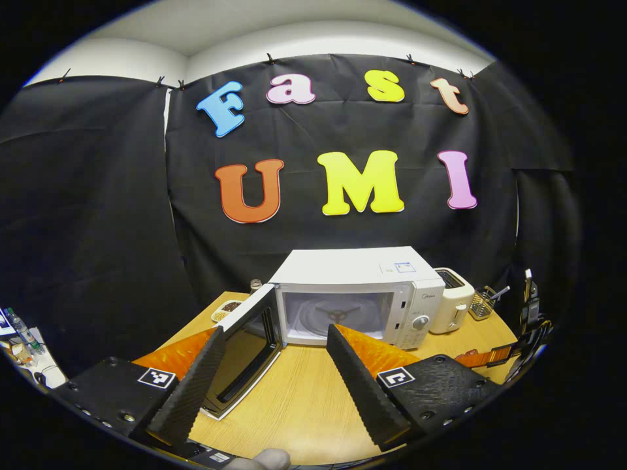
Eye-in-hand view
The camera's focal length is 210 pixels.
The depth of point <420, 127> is 0.767 meters.
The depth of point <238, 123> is 0.826 meters.
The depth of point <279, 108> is 0.808 meters.
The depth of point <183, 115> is 0.797 meters.
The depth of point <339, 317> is 0.611 meters.
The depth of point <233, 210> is 0.889 meters.
